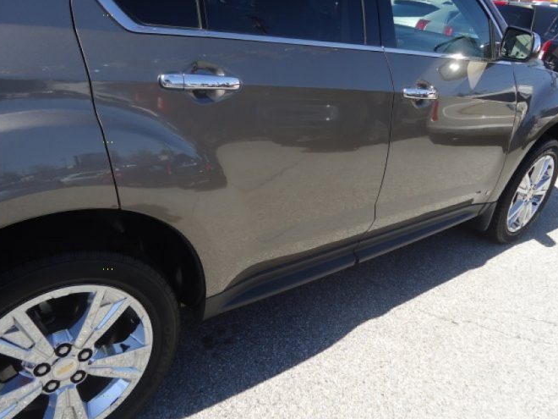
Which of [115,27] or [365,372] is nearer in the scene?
[115,27]

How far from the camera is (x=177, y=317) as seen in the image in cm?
169

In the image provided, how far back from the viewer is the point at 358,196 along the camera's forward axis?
2085 mm

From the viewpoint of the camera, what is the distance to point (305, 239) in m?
2.01

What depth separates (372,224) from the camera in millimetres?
2293

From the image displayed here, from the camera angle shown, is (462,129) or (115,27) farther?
(462,129)

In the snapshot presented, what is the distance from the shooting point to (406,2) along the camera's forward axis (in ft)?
7.39

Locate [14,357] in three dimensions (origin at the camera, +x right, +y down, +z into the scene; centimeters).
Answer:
(-80, 45, 137)

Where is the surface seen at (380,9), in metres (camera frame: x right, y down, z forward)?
(0.44, -0.86, 2.04)

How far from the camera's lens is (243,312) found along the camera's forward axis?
96.6 inches

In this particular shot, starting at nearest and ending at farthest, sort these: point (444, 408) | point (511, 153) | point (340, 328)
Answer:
point (444, 408), point (340, 328), point (511, 153)

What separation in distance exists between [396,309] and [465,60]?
1358mm

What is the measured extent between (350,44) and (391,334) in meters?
1.43

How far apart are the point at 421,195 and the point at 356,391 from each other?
1048mm

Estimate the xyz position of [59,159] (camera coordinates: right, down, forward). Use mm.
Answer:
(-587, -133, 1232)

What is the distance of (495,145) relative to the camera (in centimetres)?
272

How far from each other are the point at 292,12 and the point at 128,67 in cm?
74

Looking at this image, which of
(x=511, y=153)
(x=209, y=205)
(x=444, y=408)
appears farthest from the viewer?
(x=511, y=153)

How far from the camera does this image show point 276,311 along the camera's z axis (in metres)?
2.48

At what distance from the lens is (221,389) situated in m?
1.98

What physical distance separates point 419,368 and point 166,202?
4.81 feet

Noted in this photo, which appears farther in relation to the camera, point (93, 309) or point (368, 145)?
point (368, 145)

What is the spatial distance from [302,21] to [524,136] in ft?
6.04
